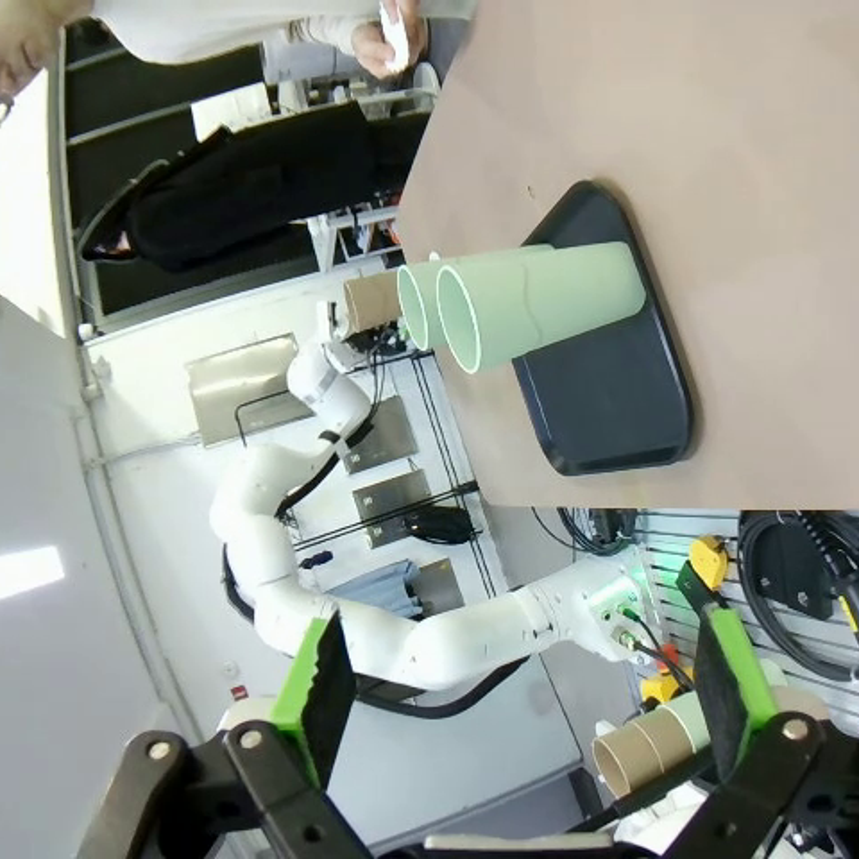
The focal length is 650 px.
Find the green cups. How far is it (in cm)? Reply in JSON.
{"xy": [543, 301], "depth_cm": 48.6}
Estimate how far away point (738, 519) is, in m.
0.724
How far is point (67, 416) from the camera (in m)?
3.230
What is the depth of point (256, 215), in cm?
219.9
